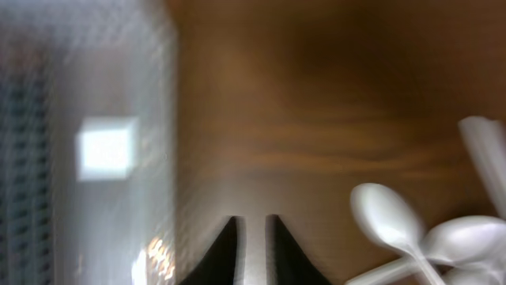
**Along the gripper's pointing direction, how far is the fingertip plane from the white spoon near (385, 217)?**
4.5 inches

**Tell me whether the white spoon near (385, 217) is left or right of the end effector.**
right

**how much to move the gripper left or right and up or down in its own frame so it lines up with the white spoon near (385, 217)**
4.9 inches to the right, 3.6 inches down

